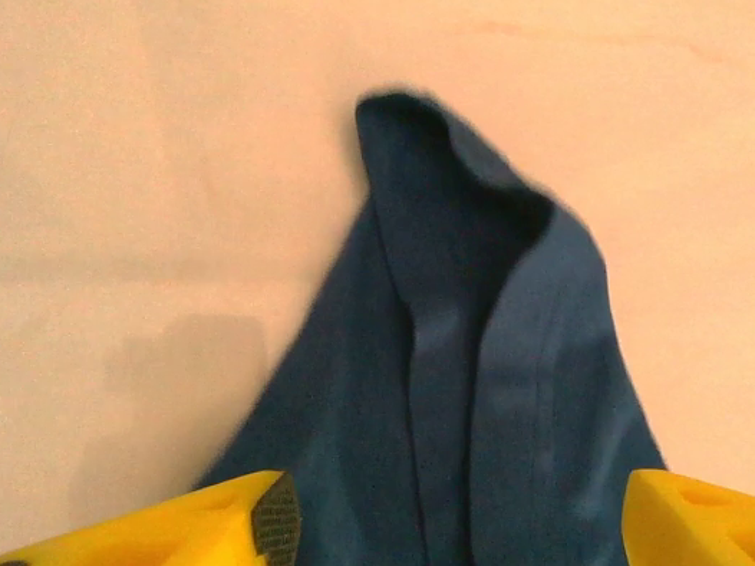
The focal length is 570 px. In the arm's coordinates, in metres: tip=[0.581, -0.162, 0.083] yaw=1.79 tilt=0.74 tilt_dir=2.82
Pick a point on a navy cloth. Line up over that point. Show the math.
Navy cloth: pixel (451, 413)
Where the gripper would land: (374, 465)
Gap right in the picture ≈ 0.020 m
Gap up in the picture ≈ 0.012 m
Picture right, in the arm's axes = (cos(yaw), sin(yaw)) = (cos(1.79), sin(1.79)) = (-0.217, 0.976)
Picture up, in the arm's axes = (-sin(yaw), cos(yaw)) = (-0.976, -0.217)
Move = gap right · picture right + gap up · picture up = 0.020 · (-0.217, 0.976) + 0.012 · (-0.976, -0.217) = (-0.016, 0.017) m
Target = tip + move = (0.581, -0.162) + (-0.016, 0.017) = (0.565, -0.145) m
Length of the move = √((-0.016)² + 0.017²) = 0.023 m
Lined up to begin with (within 0.02 m)? 0.023 ≥ 0.02, so no
